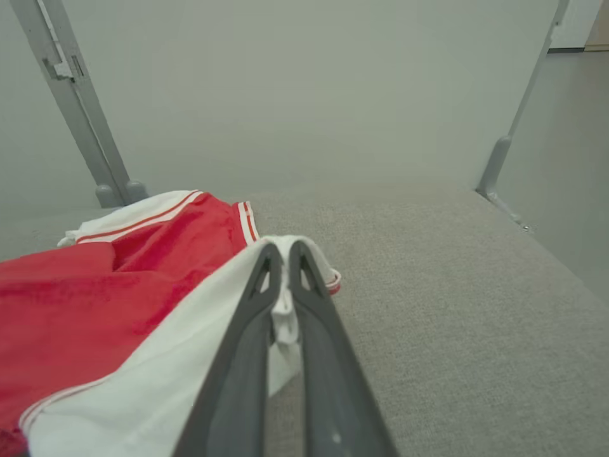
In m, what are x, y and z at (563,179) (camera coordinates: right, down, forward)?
(1.016, -0.191, 1.298)

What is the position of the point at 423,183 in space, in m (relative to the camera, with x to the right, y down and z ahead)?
(0.166, -0.063, 0.454)

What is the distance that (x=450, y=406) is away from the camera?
214mm

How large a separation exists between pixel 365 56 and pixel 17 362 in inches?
27.68

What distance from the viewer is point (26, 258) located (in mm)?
235

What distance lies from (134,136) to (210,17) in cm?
27.7

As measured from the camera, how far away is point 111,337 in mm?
203

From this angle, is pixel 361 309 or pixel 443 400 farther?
pixel 361 309

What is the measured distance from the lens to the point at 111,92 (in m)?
0.556

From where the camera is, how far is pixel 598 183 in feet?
4.278

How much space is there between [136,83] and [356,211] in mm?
490

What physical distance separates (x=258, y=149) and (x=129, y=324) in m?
0.551

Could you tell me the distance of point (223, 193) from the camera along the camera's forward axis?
2.451ft

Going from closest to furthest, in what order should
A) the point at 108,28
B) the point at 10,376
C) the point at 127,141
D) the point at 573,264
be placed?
the point at 10,376 < the point at 108,28 < the point at 127,141 < the point at 573,264

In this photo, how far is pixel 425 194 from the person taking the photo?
42.4cm

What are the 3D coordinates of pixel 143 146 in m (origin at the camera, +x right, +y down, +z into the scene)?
(-0.344, -0.175, 0.634)

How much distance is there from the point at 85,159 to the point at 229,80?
352 mm

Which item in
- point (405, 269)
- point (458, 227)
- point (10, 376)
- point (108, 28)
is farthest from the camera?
point (108, 28)

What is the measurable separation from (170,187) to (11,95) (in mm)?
337

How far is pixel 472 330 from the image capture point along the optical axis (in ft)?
0.852

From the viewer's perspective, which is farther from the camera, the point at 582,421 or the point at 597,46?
the point at 597,46

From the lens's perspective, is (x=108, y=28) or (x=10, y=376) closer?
(x=10, y=376)

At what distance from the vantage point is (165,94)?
0.583 m
